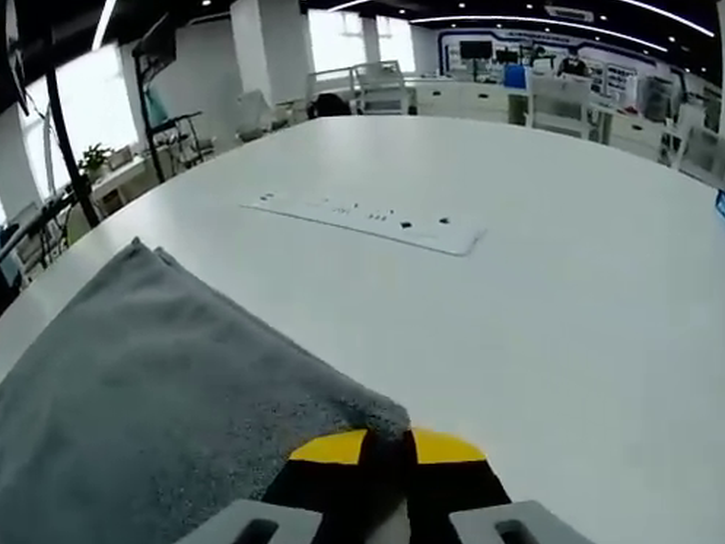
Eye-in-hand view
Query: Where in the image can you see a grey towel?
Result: 145,406
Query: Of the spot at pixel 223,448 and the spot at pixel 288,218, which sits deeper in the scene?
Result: spot at pixel 288,218
